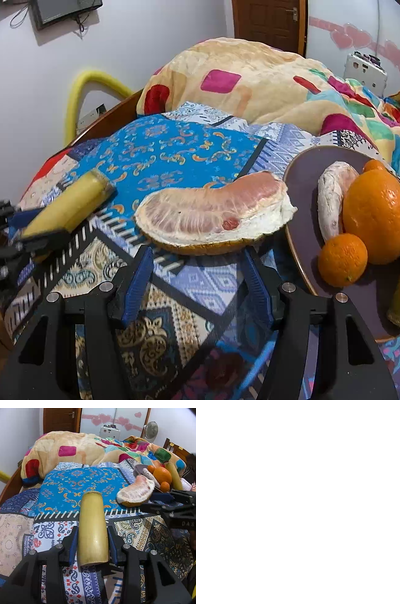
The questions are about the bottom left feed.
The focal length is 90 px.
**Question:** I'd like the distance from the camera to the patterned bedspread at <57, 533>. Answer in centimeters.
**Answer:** Close to 11.9 centimeters.

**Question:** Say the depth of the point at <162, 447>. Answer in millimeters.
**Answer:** Around 1160 millimeters.

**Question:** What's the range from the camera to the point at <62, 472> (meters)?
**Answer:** I'd say 0.226 meters.

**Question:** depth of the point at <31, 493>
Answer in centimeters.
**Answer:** Somewhere near 34.8 centimeters.

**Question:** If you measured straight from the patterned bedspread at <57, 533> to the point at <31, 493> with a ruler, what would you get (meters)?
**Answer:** Straight line: 0.353 meters.

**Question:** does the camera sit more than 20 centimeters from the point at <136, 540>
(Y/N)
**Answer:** N

